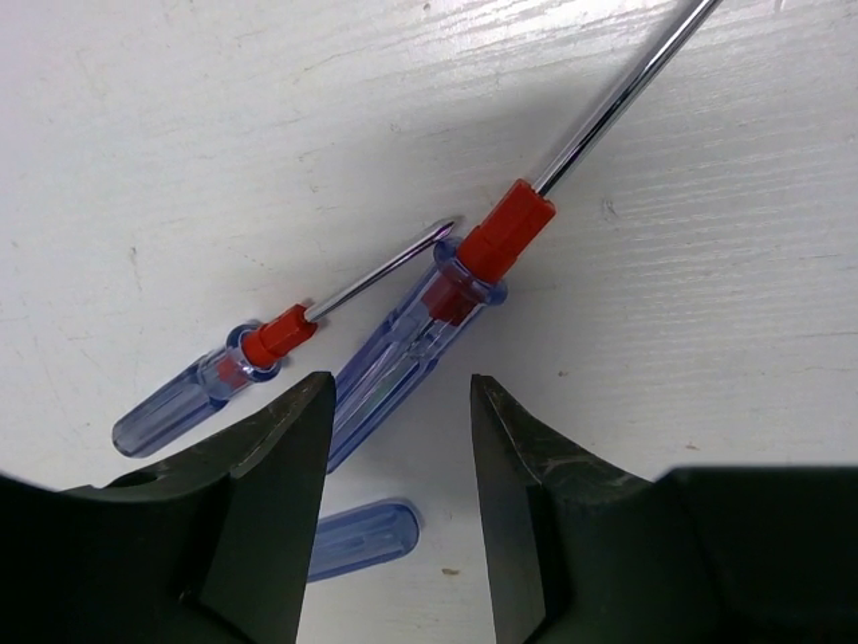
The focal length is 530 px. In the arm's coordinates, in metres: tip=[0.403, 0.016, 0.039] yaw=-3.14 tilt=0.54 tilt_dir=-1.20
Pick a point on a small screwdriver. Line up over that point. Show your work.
Small screwdriver: pixel (251, 356)
Spot straight below the gripper: (406, 374)
Gap right in the picture ≈ -0.050 m
Gap up in the picture ≈ 0.001 m
Picture right, in the arm's axes = (cos(yaw), sin(yaw)) = (cos(-3.14), sin(-3.14)) = (-1.000, -0.002)
Picture up, in the arm's axes = (-sin(yaw), cos(yaw)) = (0.002, -1.000)
Move = gap right · picture right + gap up · picture up = -0.050 · (-1.000, -0.002) + 0.001 · (0.002, -1.000) = (0.050, -0.001) m
Target = tip + move = (0.403, 0.016) + (0.050, -0.001) = (0.453, 0.015) m
Distance to move = √(0.050² + (-0.001)²) = 0.050 m
Lined up already (within 0.02 m)? 0.050 ≥ 0.02, so no
